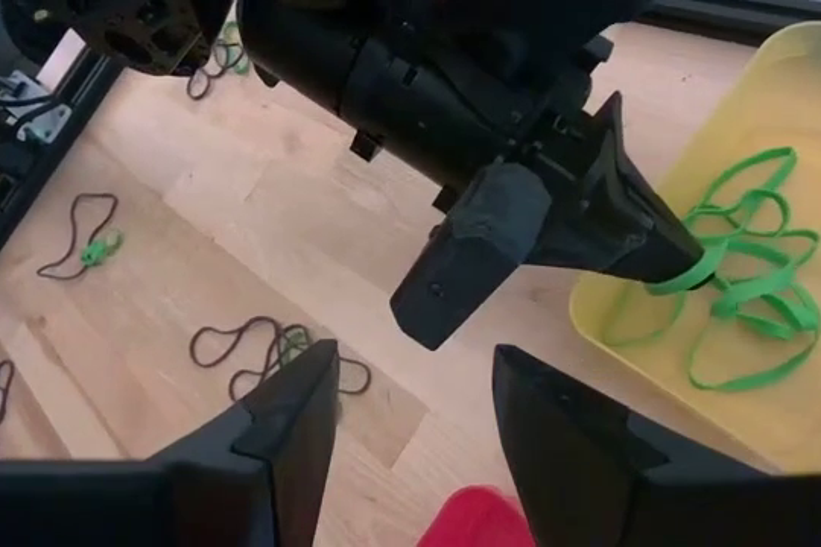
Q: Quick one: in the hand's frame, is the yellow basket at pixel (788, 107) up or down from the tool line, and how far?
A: Up 4.8 cm
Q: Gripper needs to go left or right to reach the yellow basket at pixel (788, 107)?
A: Right
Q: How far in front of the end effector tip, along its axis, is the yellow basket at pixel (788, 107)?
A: 19.1 cm
